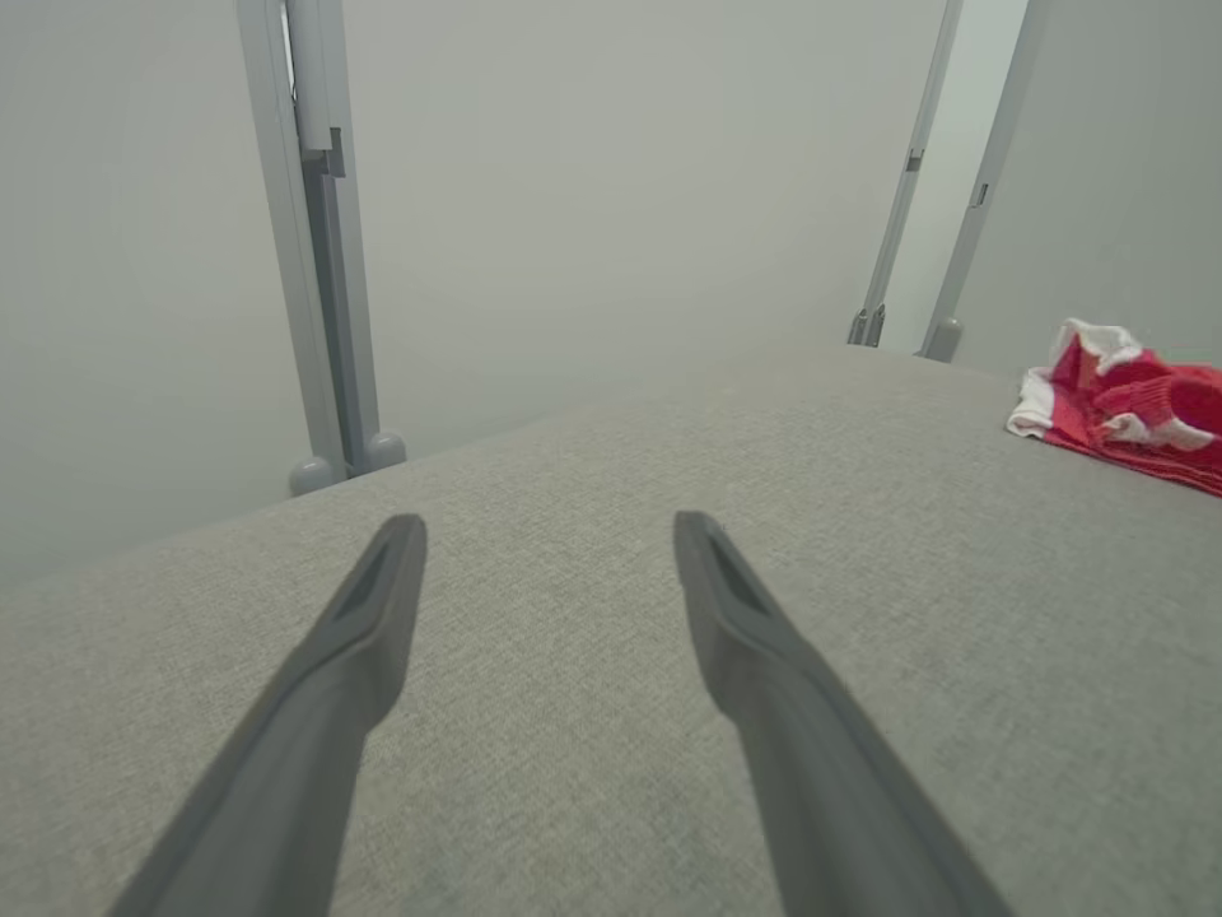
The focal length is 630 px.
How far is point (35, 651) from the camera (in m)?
0.201
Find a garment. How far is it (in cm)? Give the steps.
Location: (1190, 424)
Edge pixels: (1186, 485), (1221, 371)
Size in the image = √((1221 - 1186)² + (485 - 371)²) = 119 px
True size ≈ 6.0 cm
Distance = focal length × true size / size in the image = 630 × 6.0 / 119 = 31.8 cm
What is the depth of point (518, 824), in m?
0.145
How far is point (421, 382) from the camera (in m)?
0.605
